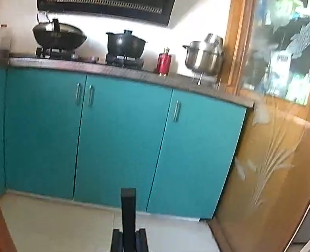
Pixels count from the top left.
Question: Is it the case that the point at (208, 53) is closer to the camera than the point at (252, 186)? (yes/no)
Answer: No

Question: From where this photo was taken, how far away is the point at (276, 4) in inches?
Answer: 44.9 inches

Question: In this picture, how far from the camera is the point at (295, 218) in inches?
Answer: 29.6 inches

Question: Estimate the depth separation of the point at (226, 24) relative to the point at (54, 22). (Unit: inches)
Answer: 23.6 inches

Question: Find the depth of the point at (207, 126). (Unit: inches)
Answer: 50.1 inches

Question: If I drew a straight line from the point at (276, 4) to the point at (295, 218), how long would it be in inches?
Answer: 43.9 inches

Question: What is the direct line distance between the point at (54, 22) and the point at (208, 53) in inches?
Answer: 37.1 inches

